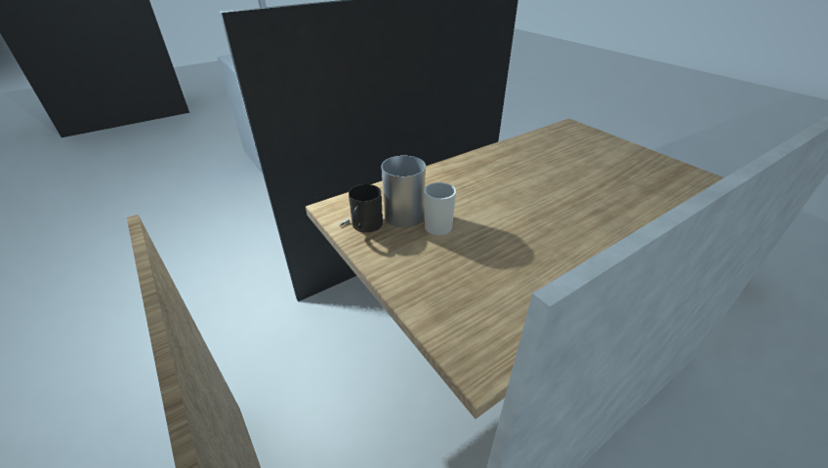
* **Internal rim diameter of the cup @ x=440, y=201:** 2.4 inches
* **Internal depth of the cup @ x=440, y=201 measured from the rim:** 3.8 inches
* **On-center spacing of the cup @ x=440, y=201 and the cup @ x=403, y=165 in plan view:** 3.6 inches
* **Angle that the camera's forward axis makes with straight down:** 52°
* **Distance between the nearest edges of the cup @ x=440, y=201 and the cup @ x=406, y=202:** 0.3 inches
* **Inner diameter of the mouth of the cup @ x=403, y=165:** 3.7 inches
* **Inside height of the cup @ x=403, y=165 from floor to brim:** 5.2 inches
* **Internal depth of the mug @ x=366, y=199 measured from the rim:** 3.1 inches
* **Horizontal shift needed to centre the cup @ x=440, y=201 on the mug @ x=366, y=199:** 6.5 inches
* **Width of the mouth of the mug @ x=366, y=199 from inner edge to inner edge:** 2.8 inches
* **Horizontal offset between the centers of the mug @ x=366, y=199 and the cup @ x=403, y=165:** 3.6 inches
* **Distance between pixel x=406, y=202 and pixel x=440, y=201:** 3.3 inches
